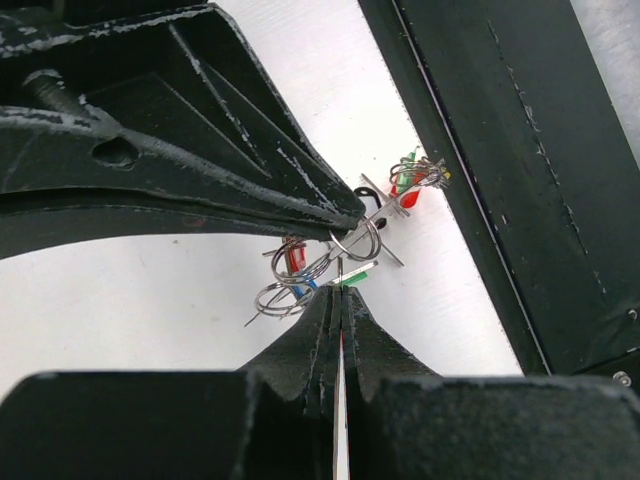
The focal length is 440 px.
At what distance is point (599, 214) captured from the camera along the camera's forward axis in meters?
0.348

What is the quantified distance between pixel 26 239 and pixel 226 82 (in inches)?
2.92

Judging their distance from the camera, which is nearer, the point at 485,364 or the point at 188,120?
the point at 188,120

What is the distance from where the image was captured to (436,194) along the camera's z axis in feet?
1.197

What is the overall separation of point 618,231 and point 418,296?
0.176 metres

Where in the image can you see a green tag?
(355, 277)

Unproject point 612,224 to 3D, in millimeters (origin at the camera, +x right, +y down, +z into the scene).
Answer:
(245, -13, 347)

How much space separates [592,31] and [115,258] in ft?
1.507

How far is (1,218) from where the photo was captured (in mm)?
97

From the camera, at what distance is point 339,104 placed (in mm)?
375

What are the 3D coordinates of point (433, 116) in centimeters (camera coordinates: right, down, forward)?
(9.8, -10.6, 36.7)

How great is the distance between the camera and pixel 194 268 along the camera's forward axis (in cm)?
39.7

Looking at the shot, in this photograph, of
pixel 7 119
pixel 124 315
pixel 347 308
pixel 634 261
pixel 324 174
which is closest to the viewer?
pixel 7 119

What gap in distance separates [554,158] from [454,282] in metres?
0.134

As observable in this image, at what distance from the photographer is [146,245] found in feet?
1.320

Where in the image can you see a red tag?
(295, 256)

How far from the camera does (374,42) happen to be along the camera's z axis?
1.209 feet

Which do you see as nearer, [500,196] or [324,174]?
[324,174]

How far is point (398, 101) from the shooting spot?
36.7 cm
